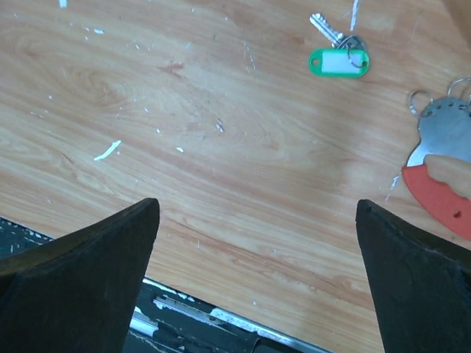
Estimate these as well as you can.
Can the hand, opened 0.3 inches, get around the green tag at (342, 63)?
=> No.
